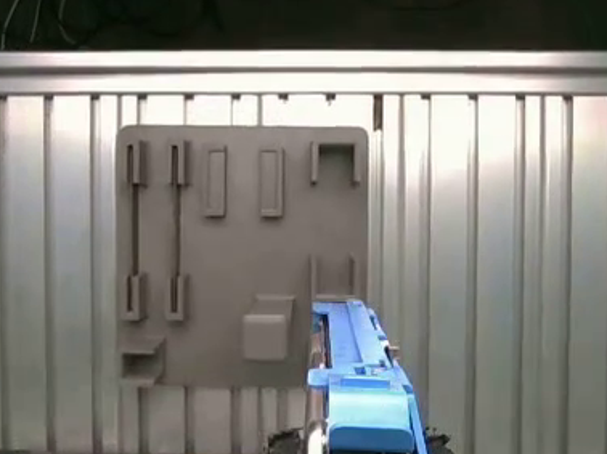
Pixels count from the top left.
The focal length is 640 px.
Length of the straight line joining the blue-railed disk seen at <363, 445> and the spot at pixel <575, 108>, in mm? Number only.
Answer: 480
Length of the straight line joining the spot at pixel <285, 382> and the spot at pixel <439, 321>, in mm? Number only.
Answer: 140
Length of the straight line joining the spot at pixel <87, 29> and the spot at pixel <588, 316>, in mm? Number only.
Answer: 1208
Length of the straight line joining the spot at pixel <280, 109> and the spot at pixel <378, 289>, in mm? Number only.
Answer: 173
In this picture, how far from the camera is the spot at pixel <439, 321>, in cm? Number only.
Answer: 53.6
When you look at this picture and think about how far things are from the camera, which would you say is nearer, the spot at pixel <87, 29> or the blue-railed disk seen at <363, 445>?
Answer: blue-railed disk seen at <363, 445>
